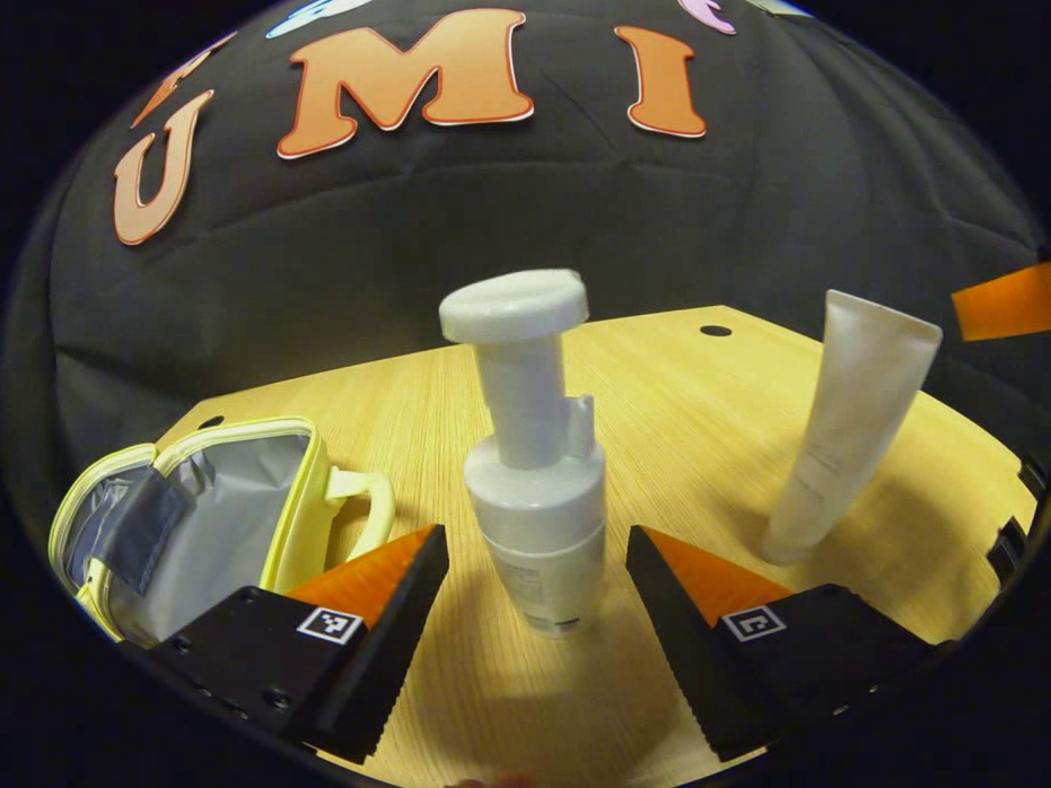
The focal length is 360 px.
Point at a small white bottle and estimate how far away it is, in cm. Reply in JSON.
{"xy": [539, 464], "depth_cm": 10.3}
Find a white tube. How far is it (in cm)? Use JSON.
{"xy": [834, 458], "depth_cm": 12.5}
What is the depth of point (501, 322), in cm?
7.7
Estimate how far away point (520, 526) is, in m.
0.10
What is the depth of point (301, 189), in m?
0.36
